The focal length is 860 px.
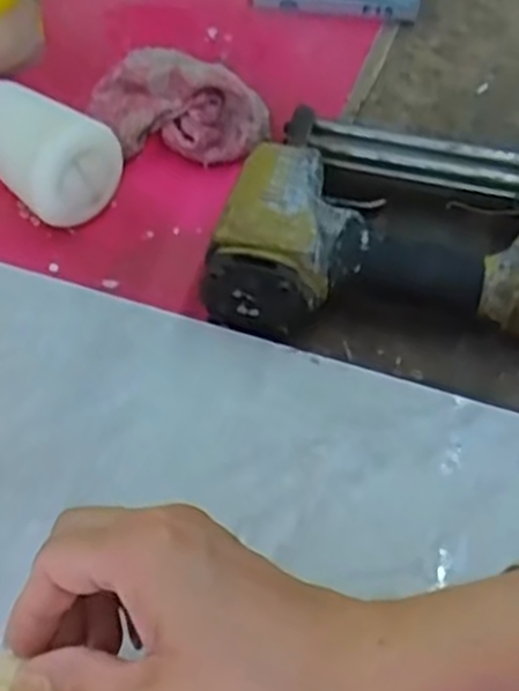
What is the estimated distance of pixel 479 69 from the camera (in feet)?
2.03

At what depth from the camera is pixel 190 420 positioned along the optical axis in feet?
1.41

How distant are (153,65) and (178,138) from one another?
5.4cm

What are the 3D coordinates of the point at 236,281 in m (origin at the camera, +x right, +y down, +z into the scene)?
(-0.012, -0.033, 0.444)

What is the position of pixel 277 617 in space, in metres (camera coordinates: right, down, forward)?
(0.006, 0.084, 0.260)

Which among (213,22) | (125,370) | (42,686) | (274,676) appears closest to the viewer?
(274,676)

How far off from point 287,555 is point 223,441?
6.4cm

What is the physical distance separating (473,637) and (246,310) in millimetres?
236

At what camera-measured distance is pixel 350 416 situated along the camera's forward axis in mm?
442

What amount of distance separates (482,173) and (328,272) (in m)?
0.13

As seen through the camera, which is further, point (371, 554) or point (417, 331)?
point (417, 331)

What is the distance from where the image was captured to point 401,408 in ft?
1.47

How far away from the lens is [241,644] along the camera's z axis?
255mm

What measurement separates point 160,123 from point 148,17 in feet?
0.46

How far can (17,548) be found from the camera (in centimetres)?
38.7

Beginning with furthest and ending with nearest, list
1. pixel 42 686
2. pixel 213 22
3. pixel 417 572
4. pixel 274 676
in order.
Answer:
pixel 213 22
pixel 417 572
pixel 42 686
pixel 274 676

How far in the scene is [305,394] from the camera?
448 mm

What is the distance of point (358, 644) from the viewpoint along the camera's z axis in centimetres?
25.9

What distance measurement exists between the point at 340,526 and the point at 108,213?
256mm

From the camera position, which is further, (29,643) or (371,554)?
(371,554)

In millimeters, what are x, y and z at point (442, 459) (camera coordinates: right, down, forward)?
(92, 57, 430)

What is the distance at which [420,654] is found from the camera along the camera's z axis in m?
0.26
